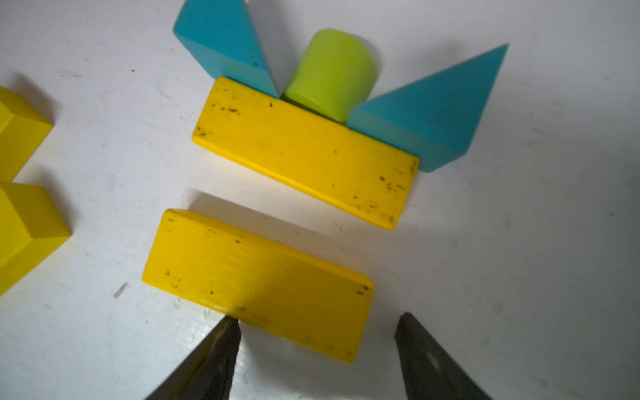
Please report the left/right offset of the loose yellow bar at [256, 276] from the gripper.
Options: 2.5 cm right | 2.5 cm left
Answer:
2.5 cm left
